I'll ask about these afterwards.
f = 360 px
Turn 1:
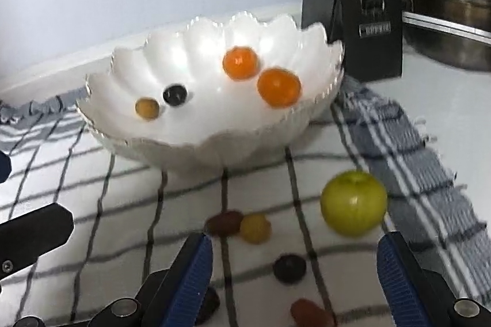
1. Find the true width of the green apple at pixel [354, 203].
It's about 47 mm across.
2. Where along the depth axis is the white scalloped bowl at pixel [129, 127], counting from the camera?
It's about 358 mm away.
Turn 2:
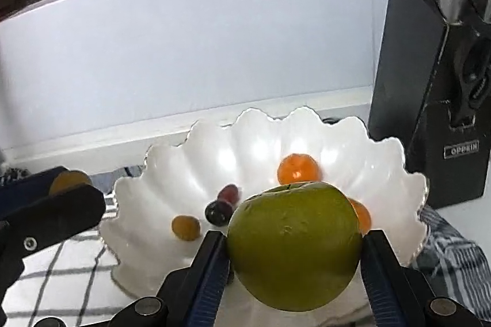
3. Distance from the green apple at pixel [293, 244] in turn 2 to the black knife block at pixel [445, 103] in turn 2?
I'd say 246 mm.
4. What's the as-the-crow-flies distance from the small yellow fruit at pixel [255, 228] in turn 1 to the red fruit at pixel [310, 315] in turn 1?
I get 77 mm.
